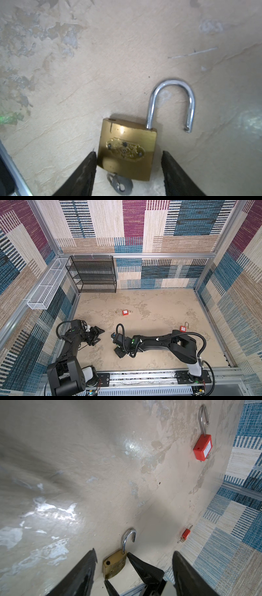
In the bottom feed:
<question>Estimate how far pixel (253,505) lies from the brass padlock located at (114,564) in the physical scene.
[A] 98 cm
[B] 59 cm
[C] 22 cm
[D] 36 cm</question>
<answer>A</answer>
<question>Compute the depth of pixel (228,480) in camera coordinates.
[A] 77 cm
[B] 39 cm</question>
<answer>A</answer>
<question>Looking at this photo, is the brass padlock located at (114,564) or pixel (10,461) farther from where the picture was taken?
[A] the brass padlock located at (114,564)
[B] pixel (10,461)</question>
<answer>A</answer>
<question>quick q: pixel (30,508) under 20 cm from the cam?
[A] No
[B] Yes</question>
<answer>B</answer>
